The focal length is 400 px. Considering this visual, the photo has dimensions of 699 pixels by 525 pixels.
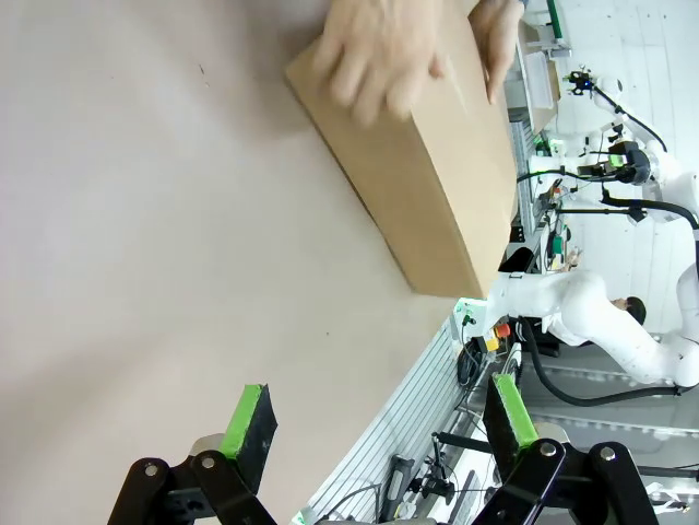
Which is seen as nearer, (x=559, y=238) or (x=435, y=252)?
(x=435, y=252)

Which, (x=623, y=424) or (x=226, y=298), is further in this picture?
(x=623, y=424)

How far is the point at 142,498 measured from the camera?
0.079m

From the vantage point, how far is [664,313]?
2739 millimetres

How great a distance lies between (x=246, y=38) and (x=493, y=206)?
0.346 meters

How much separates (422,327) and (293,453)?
0.279 meters

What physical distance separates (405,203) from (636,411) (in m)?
3.224

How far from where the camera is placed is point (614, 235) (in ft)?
9.143

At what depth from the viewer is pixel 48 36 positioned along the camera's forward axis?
0.163m

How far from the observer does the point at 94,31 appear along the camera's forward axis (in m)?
0.188

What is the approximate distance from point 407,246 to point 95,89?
0.356 meters

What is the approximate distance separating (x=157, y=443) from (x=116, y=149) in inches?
8.15

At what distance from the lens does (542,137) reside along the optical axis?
2.072m

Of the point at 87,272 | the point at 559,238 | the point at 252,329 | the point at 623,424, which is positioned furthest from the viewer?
the point at 623,424

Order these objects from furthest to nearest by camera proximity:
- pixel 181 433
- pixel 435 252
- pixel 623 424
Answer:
pixel 623 424
pixel 435 252
pixel 181 433

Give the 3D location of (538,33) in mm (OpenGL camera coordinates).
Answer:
(1075, 1334, -1796)

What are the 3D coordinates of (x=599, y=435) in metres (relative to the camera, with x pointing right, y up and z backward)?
(1.939, -1.300, -2.465)

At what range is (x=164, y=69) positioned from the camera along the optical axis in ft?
0.773

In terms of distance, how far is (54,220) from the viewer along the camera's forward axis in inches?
7.40

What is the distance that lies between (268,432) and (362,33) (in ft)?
0.819

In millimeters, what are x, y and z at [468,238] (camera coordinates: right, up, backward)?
(125, 31, -408)

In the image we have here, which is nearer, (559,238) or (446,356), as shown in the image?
(446,356)

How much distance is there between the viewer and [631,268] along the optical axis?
279.9 centimetres
